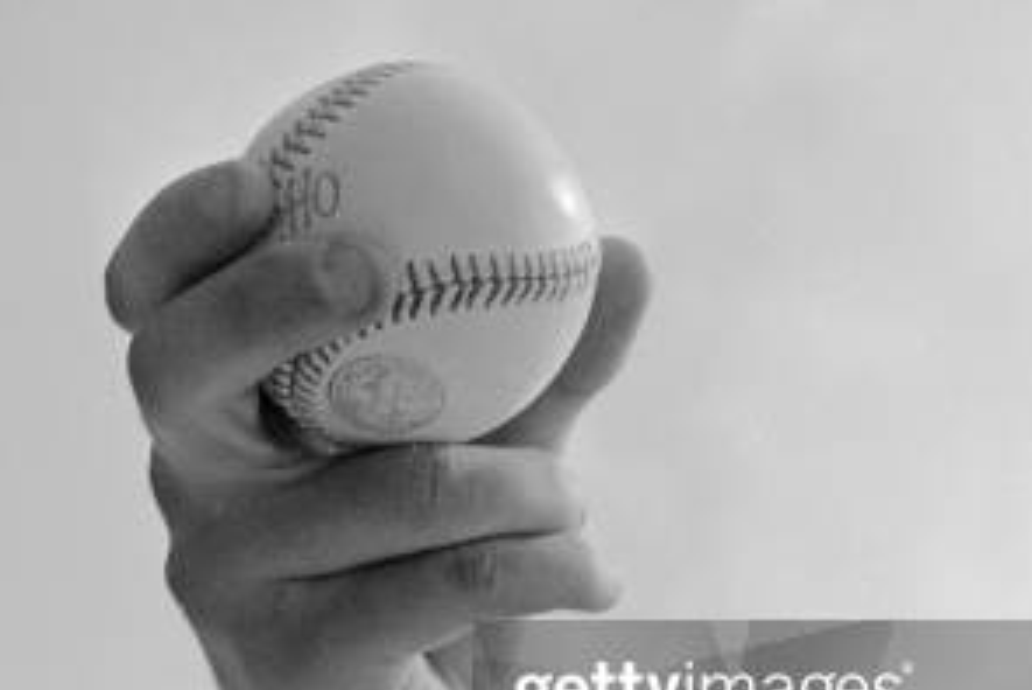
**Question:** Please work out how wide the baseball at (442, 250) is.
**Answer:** 7.4 cm

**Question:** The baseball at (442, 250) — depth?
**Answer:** 69.8 cm

